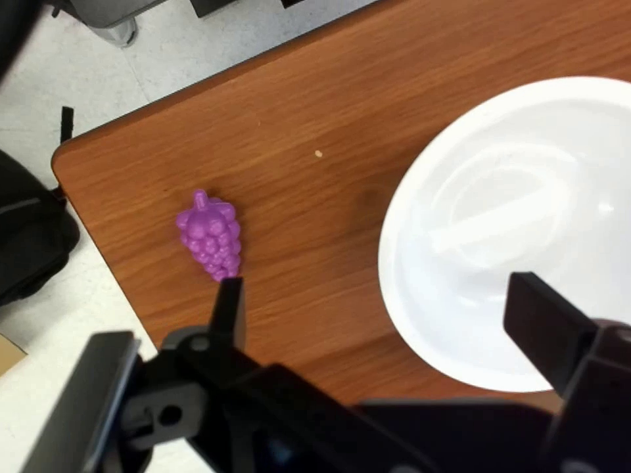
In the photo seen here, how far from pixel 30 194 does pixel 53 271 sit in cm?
18.2

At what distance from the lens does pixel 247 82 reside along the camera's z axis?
0.333 meters

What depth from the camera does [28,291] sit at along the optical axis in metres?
1.018

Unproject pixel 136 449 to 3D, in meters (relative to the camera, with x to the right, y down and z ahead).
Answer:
(-0.041, 0.048, 0.107)

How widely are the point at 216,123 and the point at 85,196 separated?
4.61 inches

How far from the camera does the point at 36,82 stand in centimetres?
103.7

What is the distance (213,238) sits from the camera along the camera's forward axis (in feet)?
1.079

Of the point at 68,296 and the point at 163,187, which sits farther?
the point at 68,296

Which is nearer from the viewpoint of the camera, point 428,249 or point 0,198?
point 428,249

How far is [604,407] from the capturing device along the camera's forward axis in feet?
0.285

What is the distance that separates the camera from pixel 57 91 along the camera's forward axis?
1.044 m

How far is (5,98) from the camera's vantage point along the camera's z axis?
104.5cm

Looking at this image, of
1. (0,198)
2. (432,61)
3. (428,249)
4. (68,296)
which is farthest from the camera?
(68,296)

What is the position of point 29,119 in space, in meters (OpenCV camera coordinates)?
(-0.643, -0.265, 1.061)

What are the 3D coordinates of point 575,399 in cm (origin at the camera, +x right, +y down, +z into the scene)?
(4.7, 2.9, 8.9)

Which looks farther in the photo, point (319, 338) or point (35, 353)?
point (35, 353)

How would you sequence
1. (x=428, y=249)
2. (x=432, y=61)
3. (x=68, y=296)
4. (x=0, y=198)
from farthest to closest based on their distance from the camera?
(x=68, y=296), (x=0, y=198), (x=428, y=249), (x=432, y=61)

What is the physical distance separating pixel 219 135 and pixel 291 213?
7.9 centimetres

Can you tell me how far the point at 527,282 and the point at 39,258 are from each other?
1079 mm

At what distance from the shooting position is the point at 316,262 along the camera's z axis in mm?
383

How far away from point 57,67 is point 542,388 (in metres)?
1.101

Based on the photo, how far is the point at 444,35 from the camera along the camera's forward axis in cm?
32.7

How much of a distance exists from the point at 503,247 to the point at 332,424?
333mm
